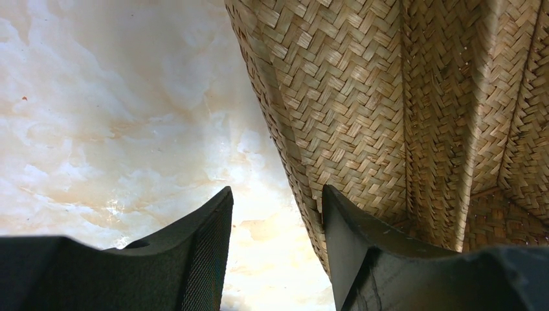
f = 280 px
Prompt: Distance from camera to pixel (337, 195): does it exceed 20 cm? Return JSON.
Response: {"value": false}

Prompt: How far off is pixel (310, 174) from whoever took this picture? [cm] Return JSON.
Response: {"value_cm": 19.7}

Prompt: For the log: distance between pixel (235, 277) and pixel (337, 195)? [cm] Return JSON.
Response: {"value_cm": 15.9}

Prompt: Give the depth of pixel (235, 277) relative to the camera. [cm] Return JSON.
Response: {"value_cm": 24.5}

